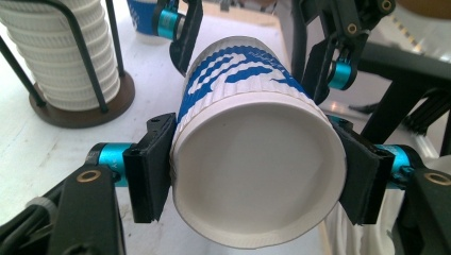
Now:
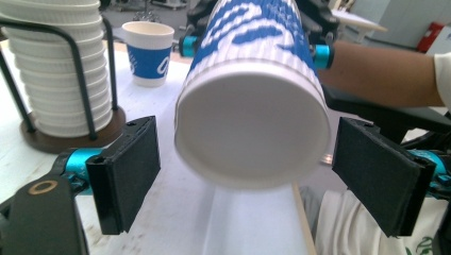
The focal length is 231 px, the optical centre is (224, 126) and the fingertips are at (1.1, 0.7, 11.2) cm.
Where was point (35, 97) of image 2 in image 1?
[38, 72]
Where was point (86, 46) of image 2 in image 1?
[84, 14]
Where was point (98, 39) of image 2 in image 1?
[96, 4]
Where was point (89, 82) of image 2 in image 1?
[93, 54]
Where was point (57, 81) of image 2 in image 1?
[59, 55]
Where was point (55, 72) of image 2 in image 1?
[55, 47]
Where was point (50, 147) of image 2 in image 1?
[63, 121]
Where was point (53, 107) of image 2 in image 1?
[59, 82]
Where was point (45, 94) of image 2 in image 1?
[48, 69]
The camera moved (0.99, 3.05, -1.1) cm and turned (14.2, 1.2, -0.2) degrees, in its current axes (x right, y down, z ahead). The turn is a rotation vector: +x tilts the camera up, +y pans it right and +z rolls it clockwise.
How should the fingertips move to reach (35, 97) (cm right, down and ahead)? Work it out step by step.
Same point in image 1: (38, 72)
Lens distortion: small
Without the rotation = (38, 72) rotated by (-14.2, -1.2, 0.2) degrees = (35, 129)
Disparity in y = 129 - 97 = 32 px
Pixels from centre = 129 - 126 = 3 px
Depth = (focal length * move down - pixels from centre * move ahead) / disparity = (231 * 3.05 - 3 * (-1.1)) / 32 = (704.55 - (-3.3)) / 32 = 707.85 / 32 = 22.1 cm
Right of the camera ≈ -18.3 cm
Down from the camera ≈ -2.8 cm
Offset = (right, down, depth) - fingertips = (-18.3, -2.8, 22.1) - (1.1, 0.7, 11.2) = (-19.4, -3.5, 10.9) cm
If I closed now, would that point be between the fingertips? no
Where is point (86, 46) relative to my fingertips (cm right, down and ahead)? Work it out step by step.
Same point in image 1: (84, 14)
Lens distortion: small
Without the rotation = (84, 14) rotated by (-14.2, -1.2, 0.2) degrees = (89, 77)
Disparity in y = 77 - 46 = 31 px
Pixels from centre = 77 - 126 = -49 px
Depth = (focal length * move down - pixels from centre * move ahead) / disparity = (231 * 3.05 - (-49) * (-1.1)) / 31 = (704.55 - 53.9) / 31 = 650.65 / 31 = 21.0 cm
Right of the camera ≈ -12.7 cm
Down from the camera ≈ -7.4 cm
Offset = (right, down, depth) - fingertips = (-12.7, -7.4, 21.0) - (1.1, 0.7, 11.2) = (-13.8, -8.1, 9.8) cm
If I closed now, would that point be between the fingertips? no
